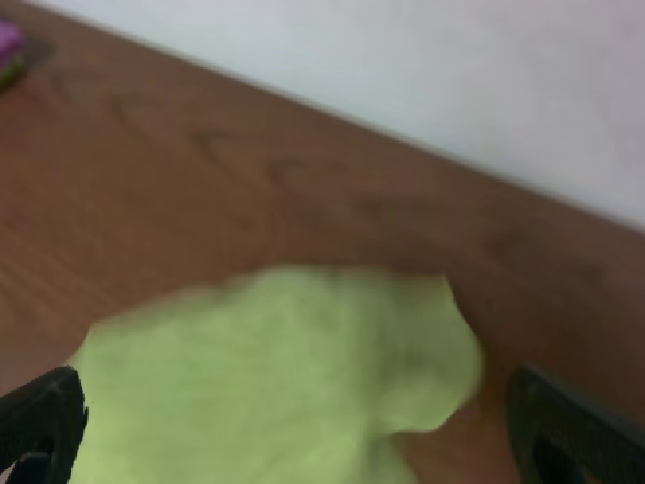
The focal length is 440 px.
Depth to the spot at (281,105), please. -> 50.4 cm
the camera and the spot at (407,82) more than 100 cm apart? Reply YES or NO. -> NO
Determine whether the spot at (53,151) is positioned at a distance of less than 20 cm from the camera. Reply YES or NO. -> NO
